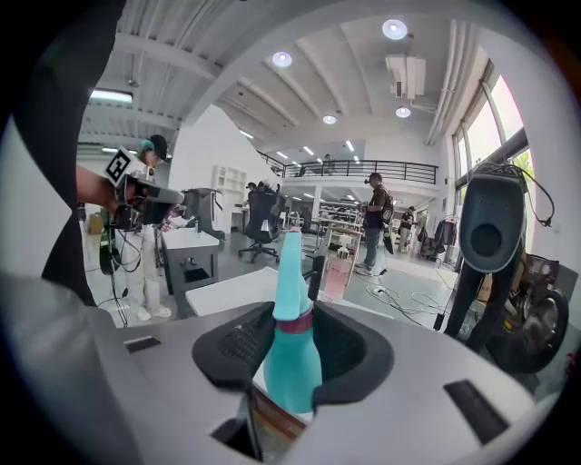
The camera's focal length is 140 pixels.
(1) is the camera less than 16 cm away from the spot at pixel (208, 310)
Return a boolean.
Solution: False
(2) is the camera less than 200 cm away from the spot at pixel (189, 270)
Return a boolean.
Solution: True
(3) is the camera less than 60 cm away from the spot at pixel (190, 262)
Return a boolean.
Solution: False
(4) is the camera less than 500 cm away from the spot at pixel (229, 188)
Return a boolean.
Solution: True
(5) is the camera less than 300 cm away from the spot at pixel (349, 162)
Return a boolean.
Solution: False
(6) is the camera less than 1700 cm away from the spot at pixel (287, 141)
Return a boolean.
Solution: True
